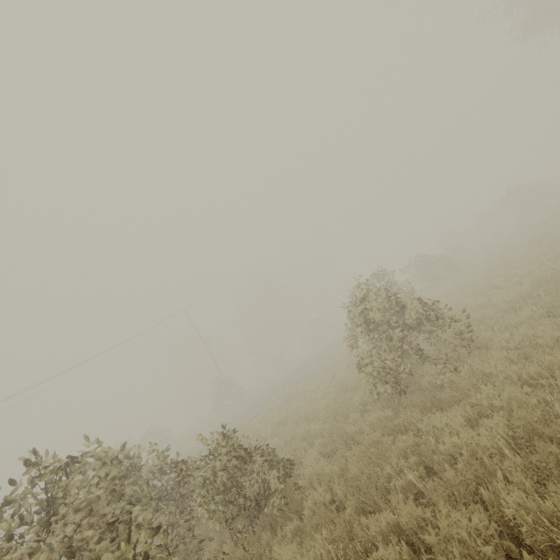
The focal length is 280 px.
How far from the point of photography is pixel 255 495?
18.5ft

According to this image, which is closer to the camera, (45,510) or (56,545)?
(56,545)

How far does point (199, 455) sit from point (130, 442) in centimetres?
3244

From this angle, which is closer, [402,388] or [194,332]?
[402,388]

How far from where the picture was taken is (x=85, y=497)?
4348 mm

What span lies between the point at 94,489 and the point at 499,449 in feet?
19.5

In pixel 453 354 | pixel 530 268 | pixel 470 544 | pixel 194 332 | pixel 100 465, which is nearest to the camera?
pixel 470 544

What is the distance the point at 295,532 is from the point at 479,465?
135 inches

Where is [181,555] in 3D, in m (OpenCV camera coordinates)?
(-2.01, 5.61, 5.71)

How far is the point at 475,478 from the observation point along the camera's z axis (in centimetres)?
379

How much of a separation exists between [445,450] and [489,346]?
3818 mm

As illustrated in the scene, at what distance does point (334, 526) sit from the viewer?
4.38m

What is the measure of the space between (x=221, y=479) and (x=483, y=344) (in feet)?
23.0

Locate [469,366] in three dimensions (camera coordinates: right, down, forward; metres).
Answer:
(4.03, 1.83, 5.95)

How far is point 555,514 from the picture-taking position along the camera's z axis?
2674 millimetres

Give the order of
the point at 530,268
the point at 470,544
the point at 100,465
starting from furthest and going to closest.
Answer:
the point at 530,268 > the point at 100,465 > the point at 470,544

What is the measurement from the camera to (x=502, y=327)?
748 centimetres

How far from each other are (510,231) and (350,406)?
25.1 metres

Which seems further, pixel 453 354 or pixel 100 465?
pixel 453 354

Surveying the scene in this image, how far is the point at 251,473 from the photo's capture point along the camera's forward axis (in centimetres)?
608

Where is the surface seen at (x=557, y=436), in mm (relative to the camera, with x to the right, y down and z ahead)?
(3124, 1756, 3148)
